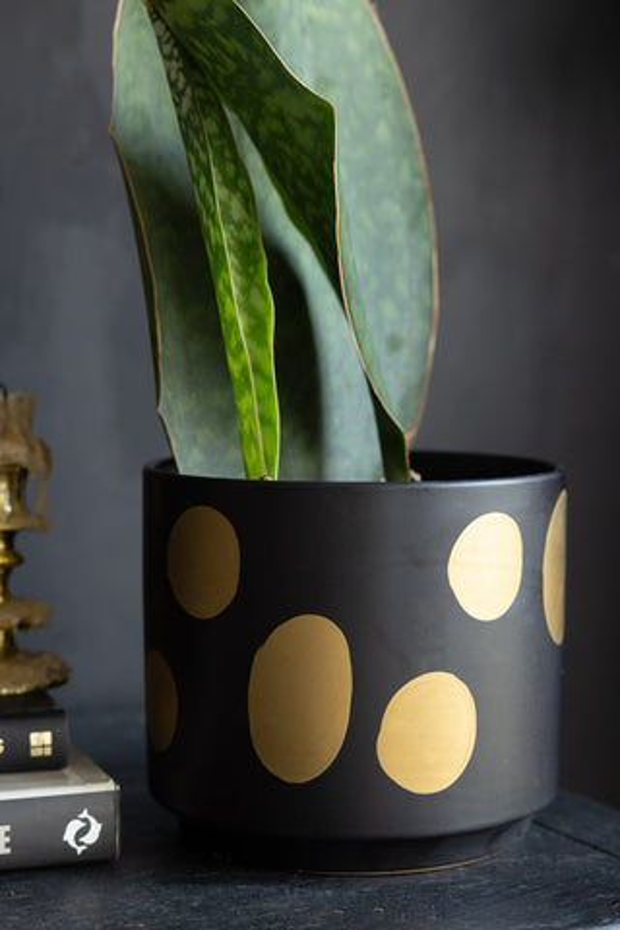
Prompt: How far does the black planter seen at (355, 659) sit from the pot base seen at (355, 849)? No need to be exact. Don't use digits.
Response: Eight centimetres.

Prompt: Give the depth of the black planter relative to the camera. No need to be exact. Don't use digits.
Response: Seventy-two centimetres.

Prompt: Assess if the plant pot rim is at a larger distance from the camera than the pot base seen at (355, 849). (yes/no)
Response: Yes.

Prompt: What depth does the camera see the green leaf seen at (229, 254) at? No need to be exact. Don't use digits.
Response: Seventy-five centimetres.

Prompt: depth from camera for the spot at (421, 10)
No need to be exact. Don't use digits.
Response: One hundred three centimetres.

Prompt: I'd like the distance from the camera to the spot at (529, 241). No need to be exact. Don't use digits.
Response: One hundred seven centimetres.

Prompt: The spot at (382, 276): less than 41 centimetres from camera? (yes/no)
Response: No.

